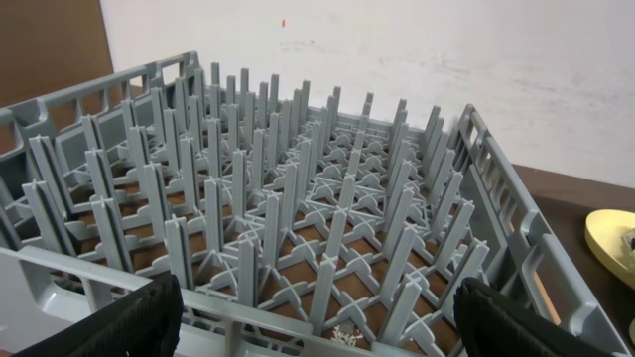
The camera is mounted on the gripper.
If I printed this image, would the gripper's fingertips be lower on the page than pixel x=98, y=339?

No.

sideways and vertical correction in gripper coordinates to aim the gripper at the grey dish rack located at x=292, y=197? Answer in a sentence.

To center the grey dish rack located at x=292, y=197 on the tool axis, the gripper moves 1.1 inches to the left and 3.4 inches down.

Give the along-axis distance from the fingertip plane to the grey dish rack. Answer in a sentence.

The forward distance from the fingertips along the approach axis to the grey dish rack is 8.3 inches.

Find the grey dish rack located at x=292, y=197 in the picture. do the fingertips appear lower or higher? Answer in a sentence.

The fingertips are lower in the picture.

